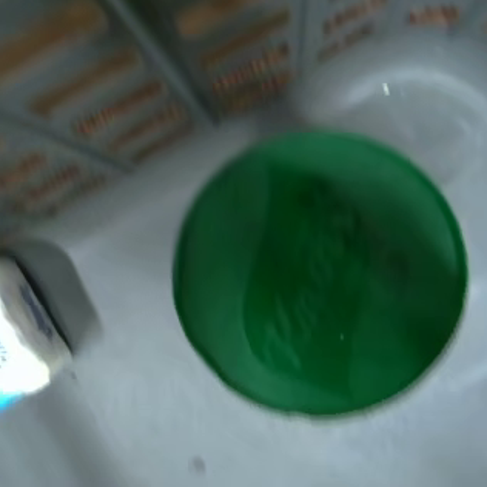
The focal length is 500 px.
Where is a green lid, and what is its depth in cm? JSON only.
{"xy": [321, 256], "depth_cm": 11.4}
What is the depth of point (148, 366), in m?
0.204
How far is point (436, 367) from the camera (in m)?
0.192
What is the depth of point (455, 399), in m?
0.192
